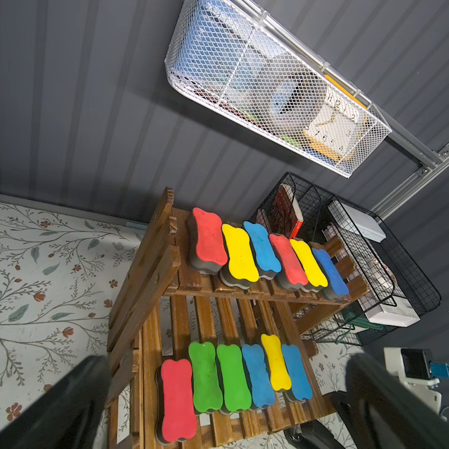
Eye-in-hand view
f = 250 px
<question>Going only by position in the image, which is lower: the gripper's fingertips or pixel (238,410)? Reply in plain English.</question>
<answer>Pixel (238,410) is lower in the image.</answer>
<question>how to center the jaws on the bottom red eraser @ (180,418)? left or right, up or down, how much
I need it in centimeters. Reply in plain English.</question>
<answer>Translate 4.3 centimetres left and 18.8 centimetres down.</answer>
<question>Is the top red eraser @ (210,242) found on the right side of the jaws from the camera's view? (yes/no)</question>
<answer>no</answer>
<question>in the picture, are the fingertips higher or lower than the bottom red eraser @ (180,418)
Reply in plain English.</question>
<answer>The fingertips are higher in the picture.</answer>
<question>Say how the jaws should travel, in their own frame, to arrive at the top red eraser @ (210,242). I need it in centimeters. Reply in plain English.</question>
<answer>Go 1.4 centimetres left, 4.4 centimetres down and 16.2 centimetres forward.</answer>
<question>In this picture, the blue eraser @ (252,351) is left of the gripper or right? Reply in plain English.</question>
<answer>Hmm, right.</answer>
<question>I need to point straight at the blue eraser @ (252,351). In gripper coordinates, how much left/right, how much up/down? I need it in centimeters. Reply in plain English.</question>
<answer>In the gripper's frame, pointing the fingers straight at the blue eraser @ (252,351) calls for a shift of 4.0 centimetres right and 21.4 centimetres down.</answer>
